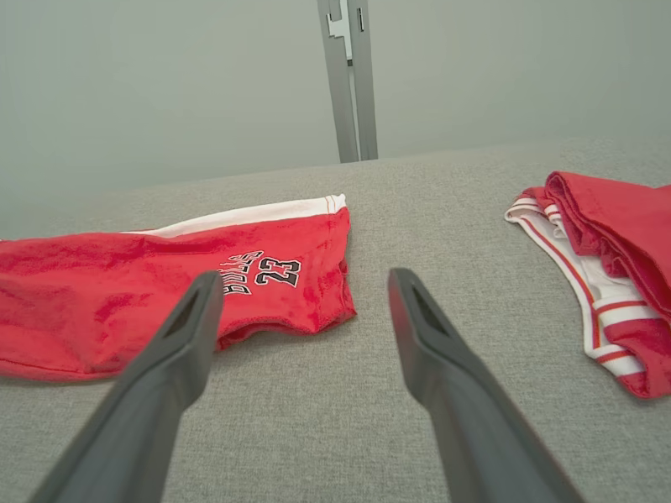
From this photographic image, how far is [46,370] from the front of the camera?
0.25 m

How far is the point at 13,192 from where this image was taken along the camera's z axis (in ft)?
2.93

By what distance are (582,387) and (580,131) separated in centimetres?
67.7

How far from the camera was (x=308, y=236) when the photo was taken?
339 mm

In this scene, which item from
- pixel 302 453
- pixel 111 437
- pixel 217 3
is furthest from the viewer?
pixel 217 3

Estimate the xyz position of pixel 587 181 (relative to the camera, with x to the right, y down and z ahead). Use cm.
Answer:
(17.8, -5.0, 31.3)

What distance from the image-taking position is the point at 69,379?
0.826 feet

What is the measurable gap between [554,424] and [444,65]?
64.6 cm

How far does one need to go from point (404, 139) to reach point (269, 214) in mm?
497

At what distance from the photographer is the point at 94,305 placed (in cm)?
26.2

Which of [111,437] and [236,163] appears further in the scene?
[236,163]

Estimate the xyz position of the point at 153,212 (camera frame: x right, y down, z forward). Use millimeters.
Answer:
(-206, -45, 449)

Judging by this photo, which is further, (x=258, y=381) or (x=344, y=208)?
(x=344, y=208)

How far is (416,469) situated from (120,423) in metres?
0.17

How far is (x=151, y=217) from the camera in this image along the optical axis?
0.44m

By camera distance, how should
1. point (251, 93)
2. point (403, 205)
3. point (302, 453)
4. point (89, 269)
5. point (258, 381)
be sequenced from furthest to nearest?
point (251, 93)
point (403, 205)
point (89, 269)
point (258, 381)
point (302, 453)

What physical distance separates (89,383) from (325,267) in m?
0.17

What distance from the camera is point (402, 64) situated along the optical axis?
716 mm

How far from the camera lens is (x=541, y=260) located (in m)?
0.30

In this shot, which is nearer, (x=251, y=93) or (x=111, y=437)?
(x=111, y=437)

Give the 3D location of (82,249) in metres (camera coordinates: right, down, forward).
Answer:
(-0.198, -0.001, 0.305)

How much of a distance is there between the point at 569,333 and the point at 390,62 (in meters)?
0.60

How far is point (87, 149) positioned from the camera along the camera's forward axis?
2.713ft
